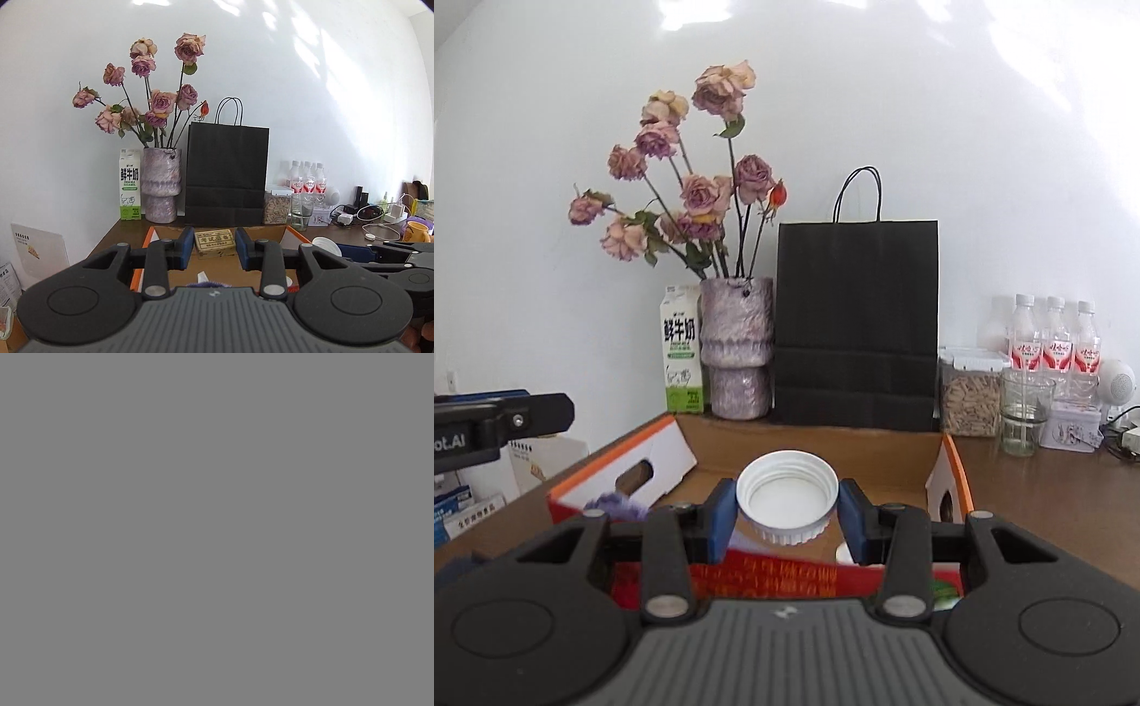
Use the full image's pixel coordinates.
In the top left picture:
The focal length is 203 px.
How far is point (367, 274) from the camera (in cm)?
5.6
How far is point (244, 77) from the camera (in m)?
0.70
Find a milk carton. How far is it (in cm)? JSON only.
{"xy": [129, 187], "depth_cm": 62.3}
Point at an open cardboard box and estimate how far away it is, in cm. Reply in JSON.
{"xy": [291, 234], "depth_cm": 45.7}
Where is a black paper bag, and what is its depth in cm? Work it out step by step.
Location: (226, 173)
Opposite edges: (186, 173), (265, 179)
Size in pixels = sqrt((265 - 186)^2 + (179 - 173)^2) = 79 px
Physical size ≈ 25.5 cm
Distance = focal length * physical size / size in pixels = 203 * 25.5 / 79 = 65.5 cm
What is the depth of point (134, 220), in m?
0.64
